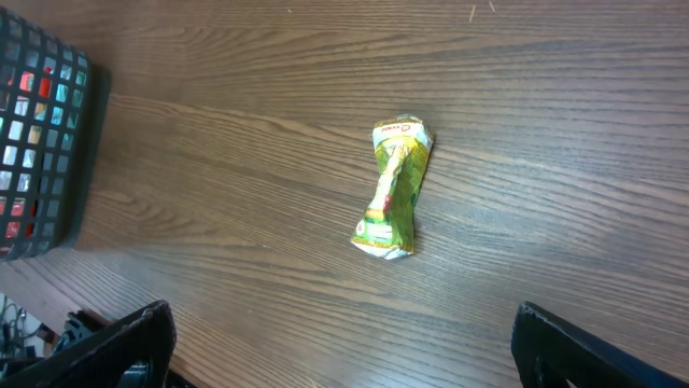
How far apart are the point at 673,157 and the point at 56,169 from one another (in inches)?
30.28

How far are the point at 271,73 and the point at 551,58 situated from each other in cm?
32.7

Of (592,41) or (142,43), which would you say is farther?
(142,43)

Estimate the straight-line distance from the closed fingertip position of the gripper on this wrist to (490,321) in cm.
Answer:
28.2

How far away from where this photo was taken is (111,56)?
62.8cm

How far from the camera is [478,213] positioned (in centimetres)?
34.0

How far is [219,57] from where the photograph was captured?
0.514 m

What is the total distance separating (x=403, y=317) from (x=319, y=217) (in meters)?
0.144

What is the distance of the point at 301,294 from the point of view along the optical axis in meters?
0.410

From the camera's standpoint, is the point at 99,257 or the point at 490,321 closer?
the point at 490,321

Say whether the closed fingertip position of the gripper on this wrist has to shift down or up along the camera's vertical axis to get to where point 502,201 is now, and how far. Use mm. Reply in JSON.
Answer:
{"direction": "up", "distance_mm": 26}

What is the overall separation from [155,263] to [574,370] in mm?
555

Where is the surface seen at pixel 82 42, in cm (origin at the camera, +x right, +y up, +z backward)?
(-50.6, 29.2, -67.5)

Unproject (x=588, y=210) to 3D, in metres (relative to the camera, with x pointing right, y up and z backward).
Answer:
(0.217, -0.016, -0.304)

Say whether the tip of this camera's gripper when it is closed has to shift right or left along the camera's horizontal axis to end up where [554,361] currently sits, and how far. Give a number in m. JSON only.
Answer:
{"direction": "right", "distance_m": 0.047}

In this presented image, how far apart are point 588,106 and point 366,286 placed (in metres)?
0.274

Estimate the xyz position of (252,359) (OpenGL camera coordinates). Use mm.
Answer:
(-109, -205, -427)

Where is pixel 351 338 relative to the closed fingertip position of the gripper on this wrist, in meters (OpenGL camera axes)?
(0.011, -0.124, -0.283)

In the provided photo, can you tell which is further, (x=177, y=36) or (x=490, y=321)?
(x=177, y=36)

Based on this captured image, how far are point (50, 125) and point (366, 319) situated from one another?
55.4 centimetres

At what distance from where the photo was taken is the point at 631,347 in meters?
0.280

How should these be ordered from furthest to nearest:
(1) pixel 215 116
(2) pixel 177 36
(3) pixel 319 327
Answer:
(2) pixel 177 36
(1) pixel 215 116
(3) pixel 319 327

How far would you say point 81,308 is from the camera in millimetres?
575

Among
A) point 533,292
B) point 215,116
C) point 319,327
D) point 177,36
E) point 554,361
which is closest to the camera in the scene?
point 554,361

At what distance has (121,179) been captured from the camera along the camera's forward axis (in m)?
0.573

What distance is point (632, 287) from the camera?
0.284 m

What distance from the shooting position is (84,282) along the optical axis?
580 millimetres
